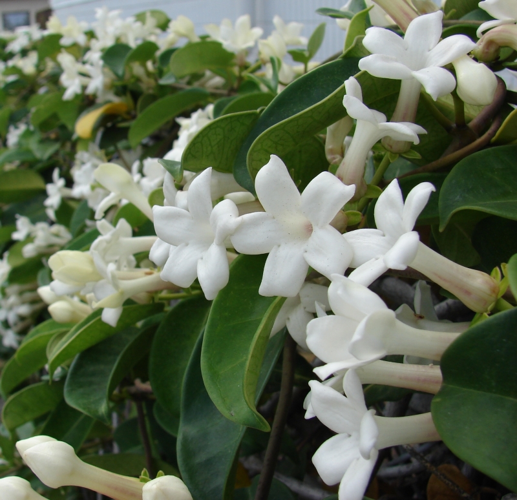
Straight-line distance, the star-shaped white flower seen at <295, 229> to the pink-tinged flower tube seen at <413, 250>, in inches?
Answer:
1.8
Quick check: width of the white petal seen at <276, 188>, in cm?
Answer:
1.2
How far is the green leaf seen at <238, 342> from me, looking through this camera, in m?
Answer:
0.260
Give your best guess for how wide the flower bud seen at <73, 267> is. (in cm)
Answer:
1.5
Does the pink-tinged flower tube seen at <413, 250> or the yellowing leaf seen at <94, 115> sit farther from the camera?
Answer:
yellowing leaf
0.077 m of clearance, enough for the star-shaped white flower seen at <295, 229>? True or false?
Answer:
true
